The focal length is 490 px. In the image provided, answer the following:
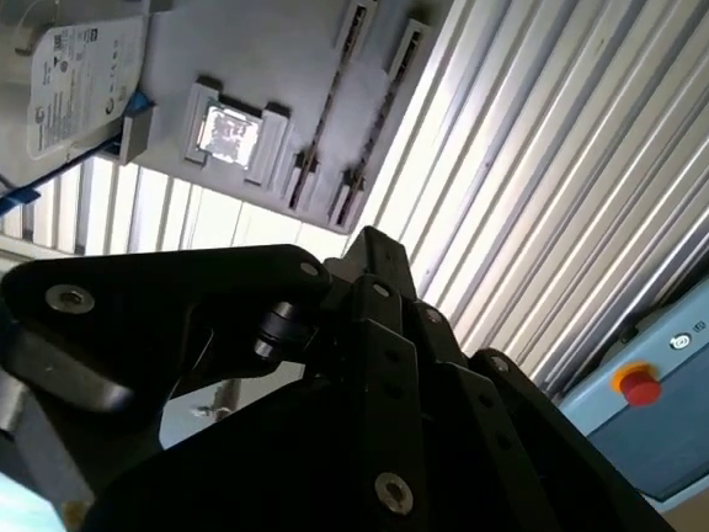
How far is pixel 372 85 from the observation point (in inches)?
12.60

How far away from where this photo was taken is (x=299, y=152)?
342mm

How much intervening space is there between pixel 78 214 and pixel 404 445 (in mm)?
384

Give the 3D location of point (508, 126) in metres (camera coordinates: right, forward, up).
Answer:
(0.109, 0.342, 0.098)

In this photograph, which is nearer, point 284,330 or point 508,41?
point 284,330

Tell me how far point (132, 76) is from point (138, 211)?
4.30 inches

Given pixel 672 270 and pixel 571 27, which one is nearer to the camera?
pixel 571 27

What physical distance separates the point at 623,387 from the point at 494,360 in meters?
0.35

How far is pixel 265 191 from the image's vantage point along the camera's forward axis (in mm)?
353

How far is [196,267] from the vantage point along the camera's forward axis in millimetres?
95

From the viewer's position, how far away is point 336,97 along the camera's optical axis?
1.064 feet

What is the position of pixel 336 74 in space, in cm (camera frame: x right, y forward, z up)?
(-1.2, 31.7, 12.4)

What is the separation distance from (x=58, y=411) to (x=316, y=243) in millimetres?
322

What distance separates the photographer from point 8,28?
18.4 centimetres

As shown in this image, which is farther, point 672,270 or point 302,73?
point 672,270

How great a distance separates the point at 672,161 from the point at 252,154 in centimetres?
30.5

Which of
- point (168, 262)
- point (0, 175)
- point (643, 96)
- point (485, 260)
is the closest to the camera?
point (168, 262)

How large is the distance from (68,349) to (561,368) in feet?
1.52

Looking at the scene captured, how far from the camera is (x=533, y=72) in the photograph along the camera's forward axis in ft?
1.06

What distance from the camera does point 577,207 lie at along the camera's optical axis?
0.37m

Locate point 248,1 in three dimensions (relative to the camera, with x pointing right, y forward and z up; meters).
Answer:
(-0.065, 0.297, 0.161)

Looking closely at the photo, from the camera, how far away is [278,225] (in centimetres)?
38.2

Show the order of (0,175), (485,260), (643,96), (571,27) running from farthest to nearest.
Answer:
(485,260)
(643,96)
(571,27)
(0,175)
